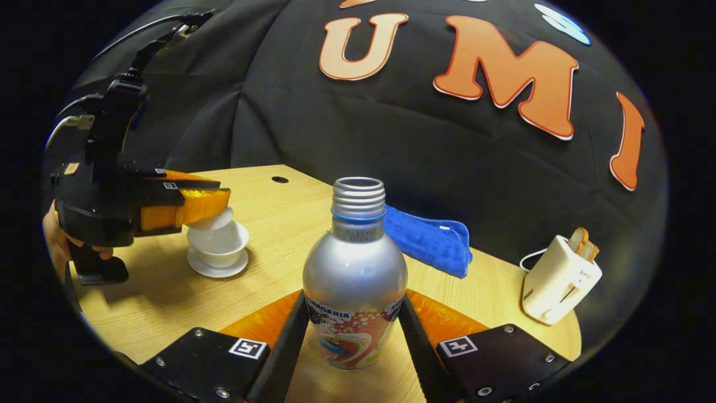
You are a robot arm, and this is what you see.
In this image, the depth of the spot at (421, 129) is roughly 18.3in.
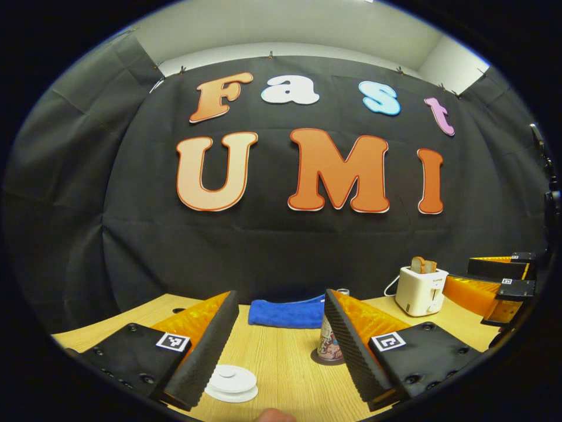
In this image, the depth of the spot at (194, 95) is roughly 24.6in.
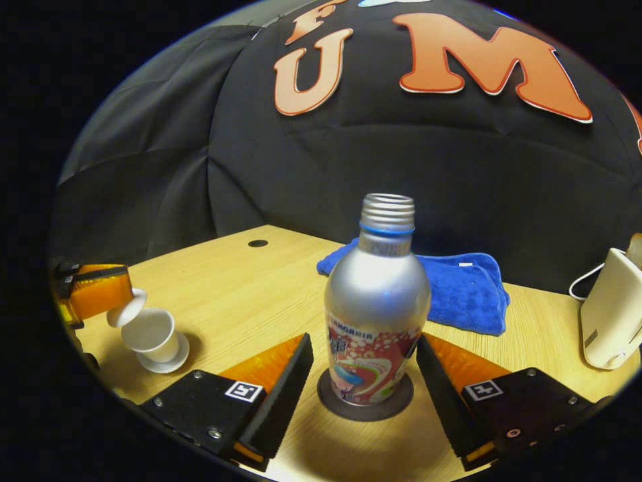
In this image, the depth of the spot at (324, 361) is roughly 7.8in.
